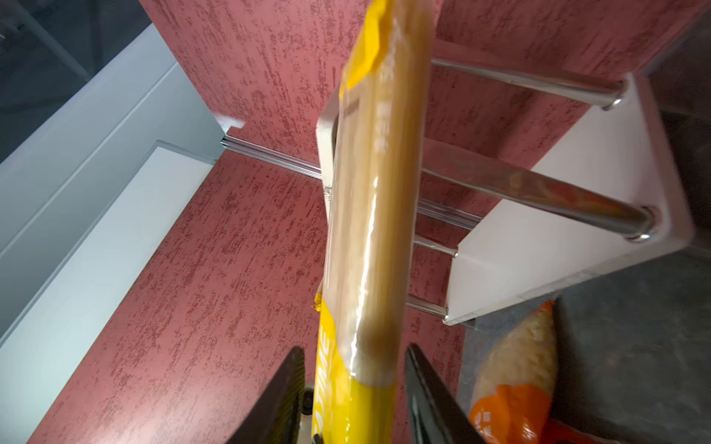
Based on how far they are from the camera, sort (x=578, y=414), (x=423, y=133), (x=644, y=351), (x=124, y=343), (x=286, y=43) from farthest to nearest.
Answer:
(x=124, y=343), (x=286, y=43), (x=578, y=414), (x=644, y=351), (x=423, y=133)

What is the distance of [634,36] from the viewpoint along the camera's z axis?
333mm

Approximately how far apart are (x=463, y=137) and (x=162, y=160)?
103.6 centimetres

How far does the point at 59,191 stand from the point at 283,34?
1.745 meters

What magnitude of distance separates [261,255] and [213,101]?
1.559 ft

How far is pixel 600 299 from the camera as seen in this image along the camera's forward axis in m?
0.293

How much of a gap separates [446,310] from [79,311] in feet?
3.381

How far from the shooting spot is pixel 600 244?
0.238 metres

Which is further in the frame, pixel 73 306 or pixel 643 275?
pixel 73 306

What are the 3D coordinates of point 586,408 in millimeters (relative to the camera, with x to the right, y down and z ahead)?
(255, 196, 270)

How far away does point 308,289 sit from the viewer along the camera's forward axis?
73.9 centimetres

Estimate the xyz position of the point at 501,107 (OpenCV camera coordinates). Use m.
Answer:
(0.288, -0.193, 0.478)

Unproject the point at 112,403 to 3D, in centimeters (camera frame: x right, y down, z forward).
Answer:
(-60.3, 44.6, 63.1)

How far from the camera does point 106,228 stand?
0.835 m

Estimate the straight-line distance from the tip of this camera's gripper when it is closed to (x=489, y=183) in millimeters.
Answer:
187

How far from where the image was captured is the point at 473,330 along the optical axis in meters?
0.586

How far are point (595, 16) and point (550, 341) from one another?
403 mm

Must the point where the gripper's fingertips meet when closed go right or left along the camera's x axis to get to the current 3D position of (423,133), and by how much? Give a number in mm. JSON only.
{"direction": "right", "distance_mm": 24}

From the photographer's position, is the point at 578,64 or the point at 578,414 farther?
the point at 578,64

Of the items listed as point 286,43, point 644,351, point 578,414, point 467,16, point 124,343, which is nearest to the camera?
point 644,351

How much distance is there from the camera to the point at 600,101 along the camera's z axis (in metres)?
0.279

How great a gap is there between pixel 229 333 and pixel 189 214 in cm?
40.4

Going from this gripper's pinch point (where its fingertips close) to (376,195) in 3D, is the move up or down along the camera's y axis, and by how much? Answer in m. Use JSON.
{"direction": "up", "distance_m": 0.056}

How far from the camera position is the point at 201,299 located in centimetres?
72.9

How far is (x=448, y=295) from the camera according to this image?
25.00 inches

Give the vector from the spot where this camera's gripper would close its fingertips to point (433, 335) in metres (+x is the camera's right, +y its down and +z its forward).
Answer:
(0.226, 0.256, 0.591)

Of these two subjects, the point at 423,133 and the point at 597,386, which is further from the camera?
the point at 597,386
